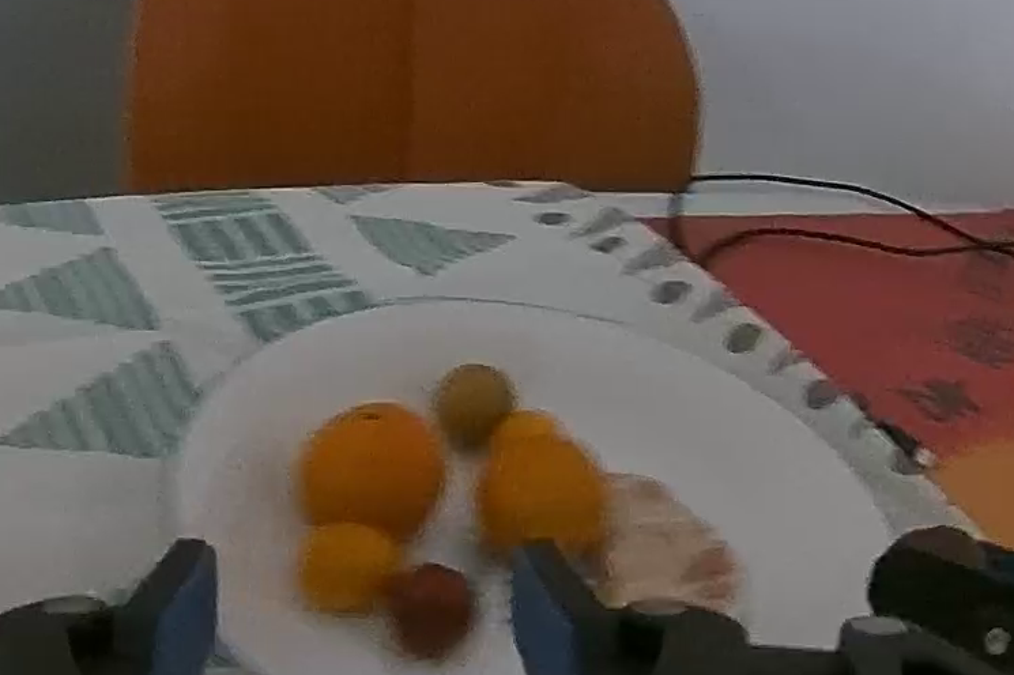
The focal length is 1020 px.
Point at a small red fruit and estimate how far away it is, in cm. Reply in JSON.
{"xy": [429, 602], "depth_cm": 24.5}
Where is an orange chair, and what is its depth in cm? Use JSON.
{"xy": [409, 27], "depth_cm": 76.4}
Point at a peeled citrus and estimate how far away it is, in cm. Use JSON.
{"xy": [667, 558], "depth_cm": 27.1}
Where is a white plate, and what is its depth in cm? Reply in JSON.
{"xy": [762, 490], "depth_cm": 29.7}
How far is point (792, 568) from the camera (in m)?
0.27
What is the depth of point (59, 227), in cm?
43.2
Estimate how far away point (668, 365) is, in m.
0.33
